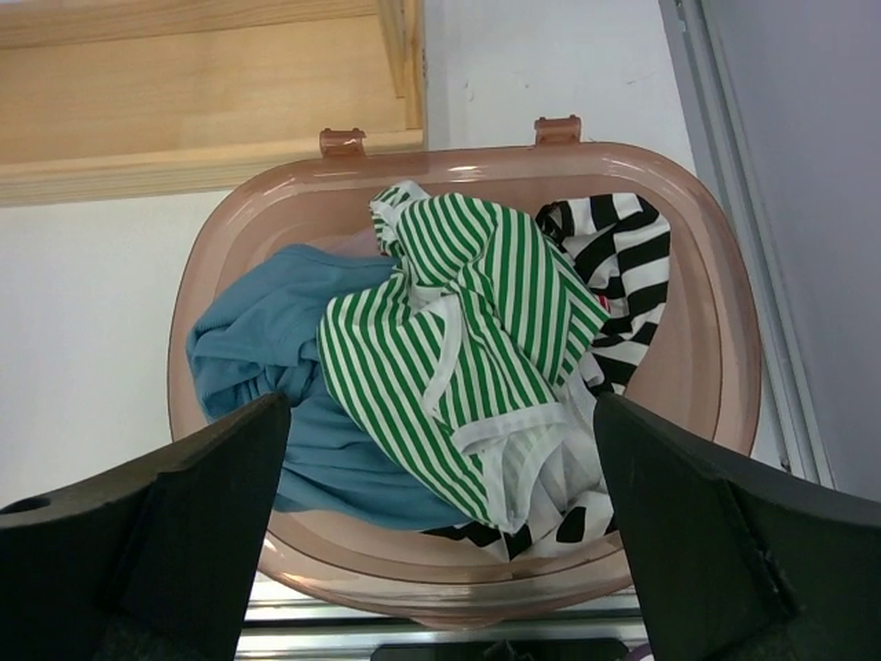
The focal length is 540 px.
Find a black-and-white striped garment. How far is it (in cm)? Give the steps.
Location: (613, 234)
Opposite edges: (593, 195), (645, 354)
Span in pixels = √((645 − 593)² + (354 − 195)²) = 167 px
Physical span ≈ 13.5 cm
Depth = focal length × physical span ÷ span in pixels = 540 × 13.5 ÷ 167 = 43.7 cm
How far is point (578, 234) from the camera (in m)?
0.435
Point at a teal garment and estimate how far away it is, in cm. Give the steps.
Location: (252, 347)
Opposite edges: (276, 255), (348, 514)
Span in pixels = √((348 − 276)² + (514 − 255)²) = 269 px
Physical span ≈ 19.5 cm
Depth = focal length × physical span ÷ span in pixels = 540 × 19.5 ÷ 269 = 39.1 cm
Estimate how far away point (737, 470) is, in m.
0.091
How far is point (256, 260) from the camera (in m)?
0.465
